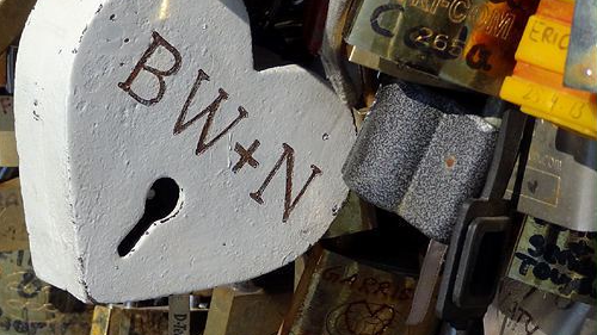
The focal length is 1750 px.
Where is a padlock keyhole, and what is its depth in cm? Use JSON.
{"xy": [152, 211], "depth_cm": 55.7}
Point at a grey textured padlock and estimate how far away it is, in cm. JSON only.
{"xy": [420, 156], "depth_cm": 52.1}
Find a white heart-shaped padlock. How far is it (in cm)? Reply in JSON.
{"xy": [165, 131], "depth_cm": 52.2}
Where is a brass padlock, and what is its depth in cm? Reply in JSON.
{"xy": [443, 5], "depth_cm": 50.0}
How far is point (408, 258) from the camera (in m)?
0.585
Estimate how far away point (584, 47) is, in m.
0.466
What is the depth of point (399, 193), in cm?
52.4
